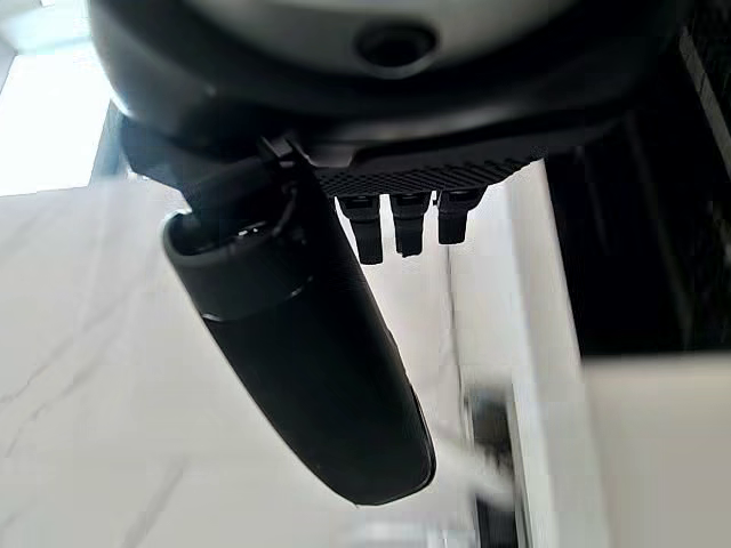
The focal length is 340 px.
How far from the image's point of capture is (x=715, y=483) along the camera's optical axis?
0.263 metres

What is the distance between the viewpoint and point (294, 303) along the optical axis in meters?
0.061

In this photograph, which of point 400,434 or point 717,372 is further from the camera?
point 717,372

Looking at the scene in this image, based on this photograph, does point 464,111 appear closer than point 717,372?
Yes

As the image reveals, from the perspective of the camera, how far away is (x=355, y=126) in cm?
5.0

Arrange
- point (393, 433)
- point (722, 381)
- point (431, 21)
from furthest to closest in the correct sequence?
1. point (722, 381)
2. point (393, 433)
3. point (431, 21)

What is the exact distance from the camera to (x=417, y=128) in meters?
0.050

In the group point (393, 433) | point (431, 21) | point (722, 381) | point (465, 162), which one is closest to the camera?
point (431, 21)

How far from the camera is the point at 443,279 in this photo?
2.730 ft

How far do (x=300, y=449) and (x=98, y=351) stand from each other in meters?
1.012

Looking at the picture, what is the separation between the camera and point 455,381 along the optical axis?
76.0cm

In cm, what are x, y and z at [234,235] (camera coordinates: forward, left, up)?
(5.7, 2.1, 0.8)

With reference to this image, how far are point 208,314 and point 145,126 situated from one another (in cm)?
3.1

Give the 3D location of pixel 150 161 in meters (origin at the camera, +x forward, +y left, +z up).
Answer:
(0.054, 0.033, 0.019)

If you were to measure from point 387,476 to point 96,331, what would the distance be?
3.415ft

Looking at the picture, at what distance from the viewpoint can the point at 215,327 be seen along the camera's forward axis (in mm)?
63

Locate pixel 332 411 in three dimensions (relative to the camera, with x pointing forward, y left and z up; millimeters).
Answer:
(75, 7, -27)

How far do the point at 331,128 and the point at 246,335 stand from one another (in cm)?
3.8

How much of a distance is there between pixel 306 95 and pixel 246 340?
42 millimetres

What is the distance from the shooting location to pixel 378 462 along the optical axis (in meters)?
0.087

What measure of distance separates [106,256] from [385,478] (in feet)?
3.670

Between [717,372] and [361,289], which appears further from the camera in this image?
[717,372]

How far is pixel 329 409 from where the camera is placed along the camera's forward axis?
7.5 cm
